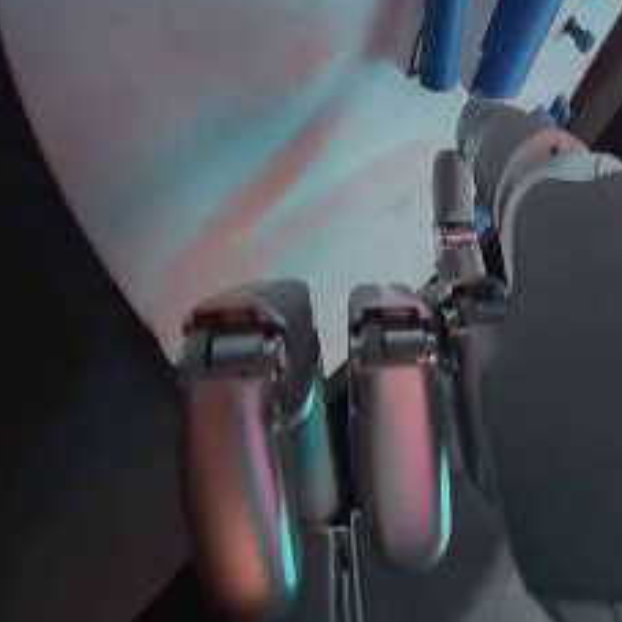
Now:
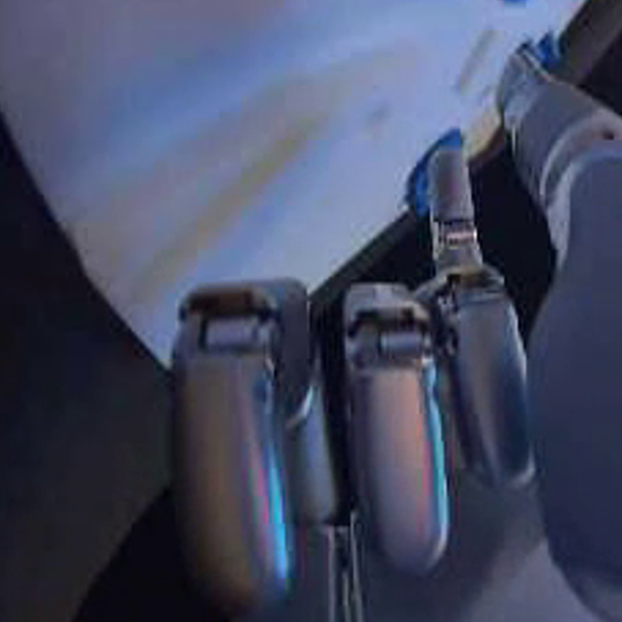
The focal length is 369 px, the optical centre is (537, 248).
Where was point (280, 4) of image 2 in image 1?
[303, 134]
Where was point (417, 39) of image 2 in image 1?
[428, 133]
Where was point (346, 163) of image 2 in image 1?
[375, 241]
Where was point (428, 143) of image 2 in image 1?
hidden
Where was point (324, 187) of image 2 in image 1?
[357, 264]
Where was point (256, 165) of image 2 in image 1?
[294, 255]
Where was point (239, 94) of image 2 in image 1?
[276, 205]
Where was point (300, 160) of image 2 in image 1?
[332, 246]
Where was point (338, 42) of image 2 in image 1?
[356, 151]
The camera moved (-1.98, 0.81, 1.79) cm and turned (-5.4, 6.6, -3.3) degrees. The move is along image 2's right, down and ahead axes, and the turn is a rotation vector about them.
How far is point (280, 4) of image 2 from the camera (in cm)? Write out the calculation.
Same point in image 1: (303, 134)
Lens distortion: too large to triangulate
Depth by eye ≈ 8.2 cm
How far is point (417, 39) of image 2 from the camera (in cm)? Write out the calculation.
Same point in image 1: (428, 133)
Lens distortion: too large to triangulate
Depth by eye ≈ 16.0 cm
